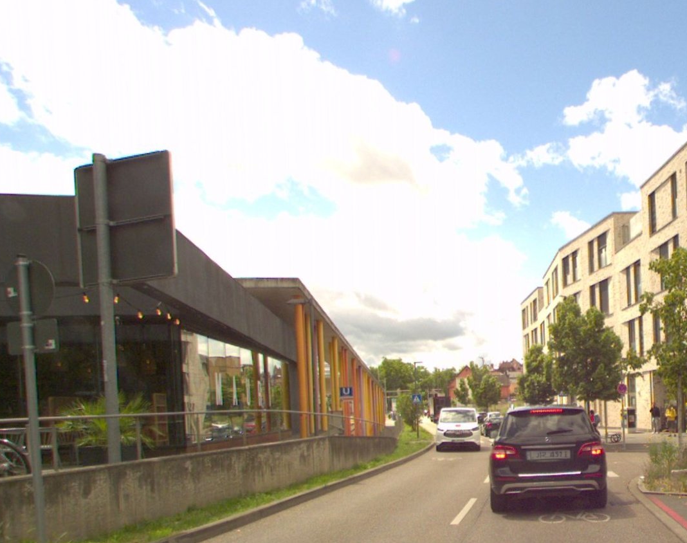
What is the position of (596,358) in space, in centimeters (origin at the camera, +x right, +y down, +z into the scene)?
(1061, 330, 2514)

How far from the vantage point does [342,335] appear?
3952 cm

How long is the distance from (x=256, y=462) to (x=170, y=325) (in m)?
4.71

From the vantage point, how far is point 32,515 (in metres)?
8.06

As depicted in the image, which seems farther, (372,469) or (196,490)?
(372,469)

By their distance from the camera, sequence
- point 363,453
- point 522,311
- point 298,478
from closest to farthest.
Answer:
point 298,478, point 363,453, point 522,311

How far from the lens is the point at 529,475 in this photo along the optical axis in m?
8.52

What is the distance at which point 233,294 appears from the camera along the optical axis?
18581mm

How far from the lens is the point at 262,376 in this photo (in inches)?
1077

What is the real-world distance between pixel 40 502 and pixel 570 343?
69.5 feet

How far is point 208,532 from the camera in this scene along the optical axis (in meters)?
8.67

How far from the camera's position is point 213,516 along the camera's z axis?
10.2 metres

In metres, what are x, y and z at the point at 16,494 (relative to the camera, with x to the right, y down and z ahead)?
(-3.43, 2.49, 7.96)

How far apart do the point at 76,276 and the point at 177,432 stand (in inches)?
204

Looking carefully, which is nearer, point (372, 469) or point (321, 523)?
point (321, 523)

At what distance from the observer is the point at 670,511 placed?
7.73 metres

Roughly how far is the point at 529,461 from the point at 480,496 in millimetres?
3073

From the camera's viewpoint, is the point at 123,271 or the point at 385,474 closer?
the point at 123,271

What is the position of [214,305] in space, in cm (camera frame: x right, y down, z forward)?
(-280, 91, 1663)

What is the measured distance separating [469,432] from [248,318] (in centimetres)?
1089

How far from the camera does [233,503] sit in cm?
1105

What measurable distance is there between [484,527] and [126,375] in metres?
17.9

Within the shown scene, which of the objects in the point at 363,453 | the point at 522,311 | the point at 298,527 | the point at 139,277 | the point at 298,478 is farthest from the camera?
the point at 522,311
